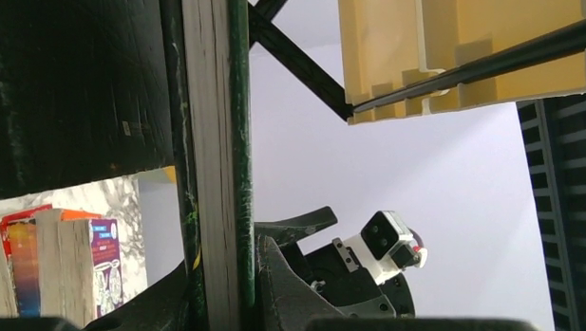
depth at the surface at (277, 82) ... 1075 millimetres
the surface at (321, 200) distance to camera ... 1023 millimetres
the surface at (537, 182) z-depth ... 2813 millimetres
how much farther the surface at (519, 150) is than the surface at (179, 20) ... 965 millimetres
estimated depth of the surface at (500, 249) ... 999 millimetres
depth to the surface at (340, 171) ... 1036 millimetres
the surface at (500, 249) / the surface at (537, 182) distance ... 2118 millimetres
